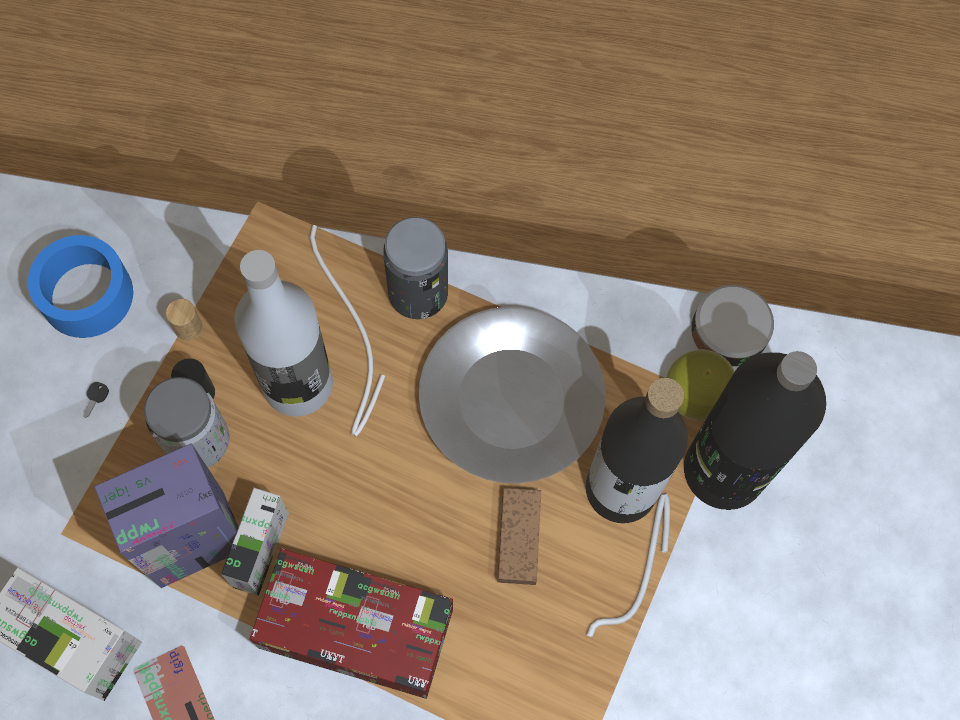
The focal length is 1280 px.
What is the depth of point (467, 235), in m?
2.12
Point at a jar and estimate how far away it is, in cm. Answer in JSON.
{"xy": [186, 419], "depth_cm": 124.8}
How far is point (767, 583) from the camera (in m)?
1.32
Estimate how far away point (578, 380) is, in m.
1.38
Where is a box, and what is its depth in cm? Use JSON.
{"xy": [352, 623], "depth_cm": 123.1}
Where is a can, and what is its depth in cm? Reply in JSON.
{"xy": [733, 323], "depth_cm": 137.9}
